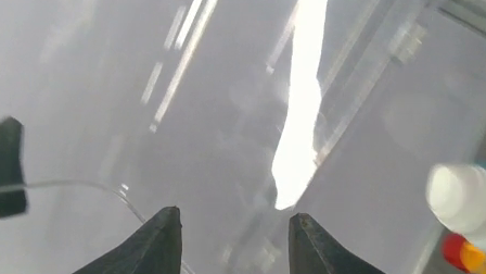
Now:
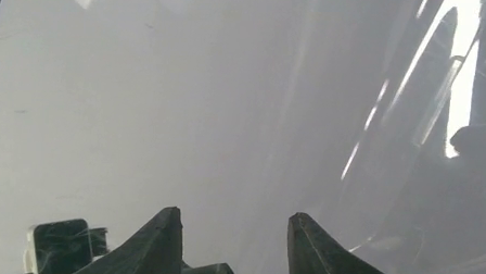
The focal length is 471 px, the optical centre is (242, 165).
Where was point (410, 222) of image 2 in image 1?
[211, 125]
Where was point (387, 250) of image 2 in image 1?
[192, 151]
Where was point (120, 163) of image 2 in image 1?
out of view
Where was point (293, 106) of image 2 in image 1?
[98, 13]
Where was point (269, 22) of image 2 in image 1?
out of view
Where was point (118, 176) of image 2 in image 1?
out of view
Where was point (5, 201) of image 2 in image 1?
out of view
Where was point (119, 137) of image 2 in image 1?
out of view
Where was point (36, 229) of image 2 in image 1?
out of view
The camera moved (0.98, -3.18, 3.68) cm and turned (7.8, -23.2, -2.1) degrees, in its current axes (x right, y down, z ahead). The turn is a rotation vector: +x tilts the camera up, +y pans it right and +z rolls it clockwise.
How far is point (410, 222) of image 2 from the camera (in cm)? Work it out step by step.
Same point in image 1: (211, 125)
Lens distortion: small
Corrected for the turn = (211, 125) rotated by (-7.8, 23.2, 2.1) degrees = (409, 192)
Parallax in y = 192 − 222 = -30 px
Pixels from centre = 192 − 165 = 27 px
Depth = (focal length × move down − pixels from centre × move ahead) / parallax = (471 × (-3.18) − 27 × 3.68) / (-30) = (-1497.78 − 99.36) / (-30) = -1597.14 / (-30) = 53.2 cm
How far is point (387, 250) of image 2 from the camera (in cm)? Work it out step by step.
Same point in image 1: (192, 151)
Lens distortion: small
Corrected for the turn = (192, 151) rotated by (-7.8, 23.2, 2.1) degrees = (387, 219)
Parallax in y = 219 − 250 = -31 px
Pixels from centre = 219 − 165 = 54 px
Depth = (focal length × move down − pixels from centre × move ahead) / parallax = (471 × (-3.18) − 54 × 3.68) / (-31) = (-1497.78 − 198.72) / (-31) = -1696.5 / (-31) = 54.7 cm
